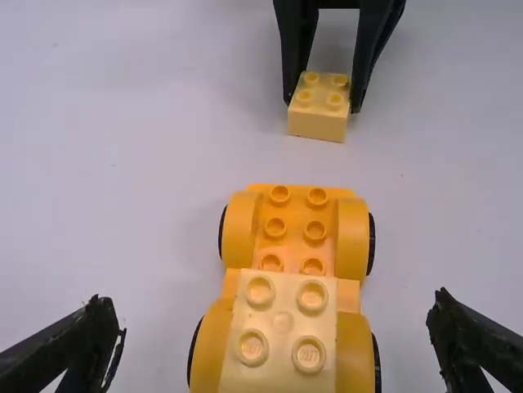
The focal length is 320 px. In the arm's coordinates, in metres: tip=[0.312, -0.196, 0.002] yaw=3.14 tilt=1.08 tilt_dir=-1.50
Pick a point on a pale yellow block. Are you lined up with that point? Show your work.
Pale yellow block: pixel (283, 323)
Spot straight below the gripper: (271, 317)
Error right in the picture: about 0.004 m
Error up in the picture: about -0.002 m
Picture right, in the arm's axes = (cos(yaw), sin(yaw)) = (cos(3.14), sin(3.14)) = (-1.000, 0.002)
Picture up, in the arm's axes = (-sin(yaw), cos(yaw)) = (-0.002, -1.000)
Move = error right * picture right + error up * picture up = 0.004 * (-1.000, 0.002) + (-0.002) * (-0.002, -1.000) = (-0.004, 0.002) m
New position = tip + move = (0.312, -0.196) + (-0.004, 0.002) = (0.308, -0.194) m
Distance to move = sqrt((-0.004)^2 + 0.002^2) = 0.004 m
Lined up (within 0.02 m)? 0.004 < 0.02, so yes
